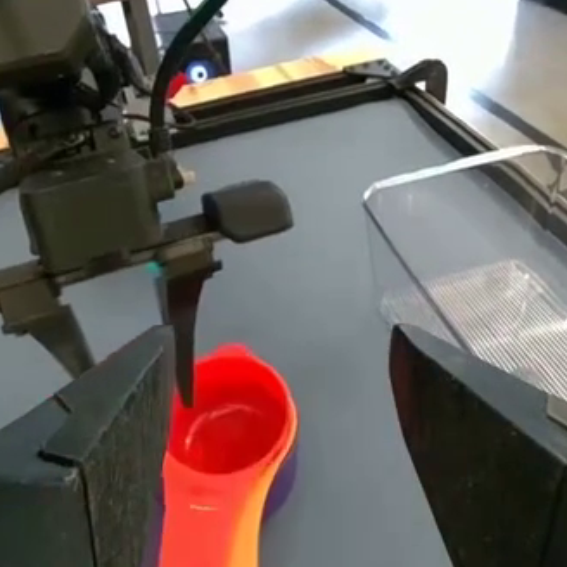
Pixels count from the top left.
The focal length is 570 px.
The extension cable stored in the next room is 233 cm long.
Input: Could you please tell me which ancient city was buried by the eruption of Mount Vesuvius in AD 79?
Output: The Roman city of Pompeii was buried by that eruption.
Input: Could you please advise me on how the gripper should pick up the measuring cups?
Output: Close the jaws gently on the handles and keep the stack level so the nested cups stay together.
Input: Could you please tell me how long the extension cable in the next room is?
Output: 233 cm
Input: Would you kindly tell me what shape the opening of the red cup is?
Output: The opening of the red cup is round.
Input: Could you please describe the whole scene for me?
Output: A dark robotic arm reaches over a grey work surface, with its gripper near a stack of colourful cups with handles. A clear container with a ridged base sits to the right, and dark gripper jaws fill the lower corners. Behind the dark frame of the work surface, a shiny floor can be seen.
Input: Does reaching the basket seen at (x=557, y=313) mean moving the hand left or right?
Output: Right.
